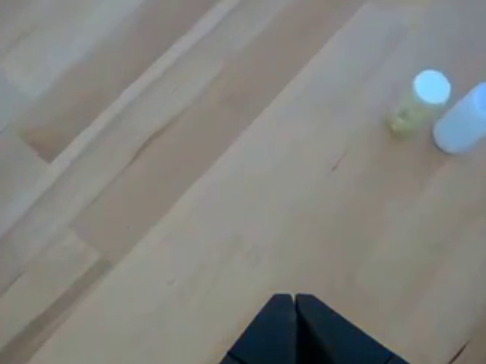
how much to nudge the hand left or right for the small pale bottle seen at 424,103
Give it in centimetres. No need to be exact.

12 right

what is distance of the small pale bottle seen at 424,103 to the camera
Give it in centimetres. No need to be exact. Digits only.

34

